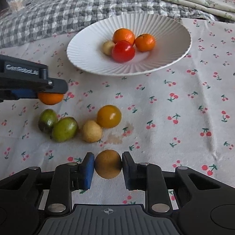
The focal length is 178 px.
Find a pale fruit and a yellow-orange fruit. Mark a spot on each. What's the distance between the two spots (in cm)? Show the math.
Pale fruit: at (92, 131), depth: about 20.2 cm
Yellow-orange fruit: at (109, 116), depth: about 20.7 cm
Gap across the image: about 2.6 cm
Depth gap = 20.7 - 20.2 = 0.5 cm
Total distance = sqrt(gap across the image^2 + depth gap^2) = sqrt(2.6^2 + 0.5^2) = 2.6 cm
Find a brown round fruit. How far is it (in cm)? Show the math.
Position in the image: (108, 167)
Opposite edges: (108, 149), (108, 179)
Apparent size = 179 - 149 = 30 px
Actual size: about 2.2 cm
Depth = focal length * actual size / apparent size = 178 * 2.2 / 30 = 13.1 cm
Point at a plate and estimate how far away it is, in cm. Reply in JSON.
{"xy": [84, 54], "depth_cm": 29.4}
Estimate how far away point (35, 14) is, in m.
0.435
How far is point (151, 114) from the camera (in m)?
0.220
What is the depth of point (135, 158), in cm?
18.7
